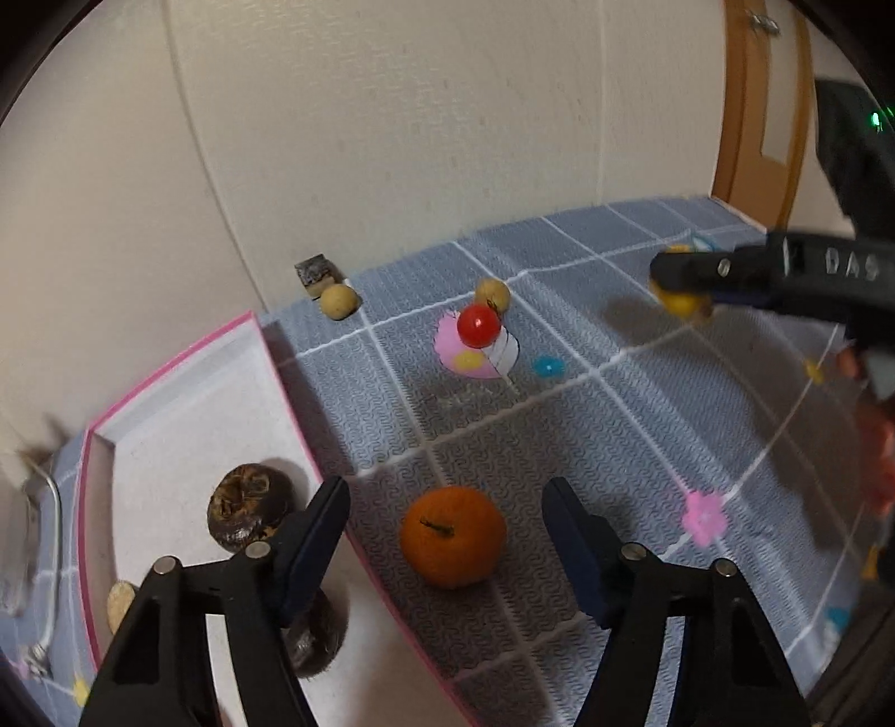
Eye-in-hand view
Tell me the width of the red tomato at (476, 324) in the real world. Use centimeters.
2.6 cm
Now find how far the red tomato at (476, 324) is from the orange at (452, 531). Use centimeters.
12.3 cm
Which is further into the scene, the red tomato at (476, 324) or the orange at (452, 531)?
the red tomato
